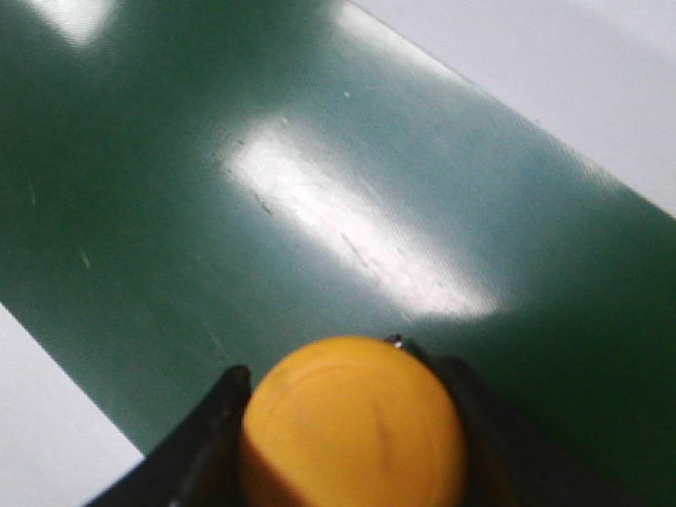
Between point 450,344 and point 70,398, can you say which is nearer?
point 450,344

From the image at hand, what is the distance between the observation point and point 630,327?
156mm

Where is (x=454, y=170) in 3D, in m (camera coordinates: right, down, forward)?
(0.034, -0.024, 0.173)

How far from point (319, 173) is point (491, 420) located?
11.0 cm

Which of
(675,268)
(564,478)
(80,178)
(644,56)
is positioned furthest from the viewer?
(644,56)

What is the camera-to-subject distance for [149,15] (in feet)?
0.67

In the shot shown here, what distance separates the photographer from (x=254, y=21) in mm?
195

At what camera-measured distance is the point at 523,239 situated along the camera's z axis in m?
0.17

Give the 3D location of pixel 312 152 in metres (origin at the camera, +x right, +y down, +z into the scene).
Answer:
(-0.008, -0.031, 0.183)

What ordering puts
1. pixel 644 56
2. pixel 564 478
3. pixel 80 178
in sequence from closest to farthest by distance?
1. pixel 564 478
2. pixel 80 178
3. pixel 644 56

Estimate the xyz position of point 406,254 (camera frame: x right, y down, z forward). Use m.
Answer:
(0.020, 0.000, 0.172)

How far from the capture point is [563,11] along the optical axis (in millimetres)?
246

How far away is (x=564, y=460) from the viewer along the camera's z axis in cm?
7.8

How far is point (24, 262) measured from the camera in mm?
199

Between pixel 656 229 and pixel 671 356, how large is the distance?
33 millimetres

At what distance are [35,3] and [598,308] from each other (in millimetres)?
214

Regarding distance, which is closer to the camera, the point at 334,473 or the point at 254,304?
the point at 334,473

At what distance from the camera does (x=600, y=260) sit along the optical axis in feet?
0.53

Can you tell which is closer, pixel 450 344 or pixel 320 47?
pixel 450 344

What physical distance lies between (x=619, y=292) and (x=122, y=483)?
132mm

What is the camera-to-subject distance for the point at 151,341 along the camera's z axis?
18.5 centimetres

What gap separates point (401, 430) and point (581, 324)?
0.09 m

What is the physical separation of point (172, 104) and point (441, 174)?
92 millimetres
